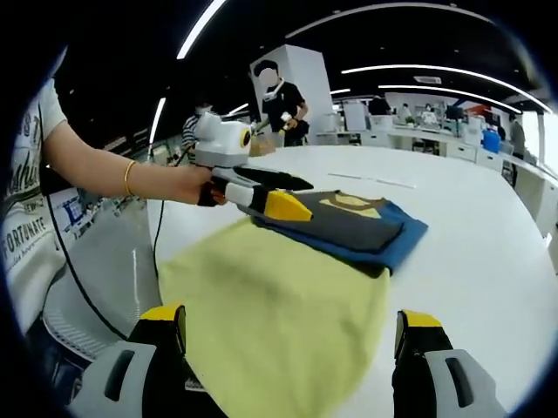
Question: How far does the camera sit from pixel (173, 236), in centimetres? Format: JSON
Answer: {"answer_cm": 43.1}

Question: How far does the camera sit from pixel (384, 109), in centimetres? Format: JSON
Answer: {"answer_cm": 215.3}

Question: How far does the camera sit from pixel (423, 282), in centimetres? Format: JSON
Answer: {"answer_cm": 17.7}

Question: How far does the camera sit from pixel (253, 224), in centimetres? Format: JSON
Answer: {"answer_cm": 37.1}

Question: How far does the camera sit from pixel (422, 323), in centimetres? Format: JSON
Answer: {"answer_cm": 6.8}

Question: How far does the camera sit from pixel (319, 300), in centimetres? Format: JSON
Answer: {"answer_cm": 18.9}

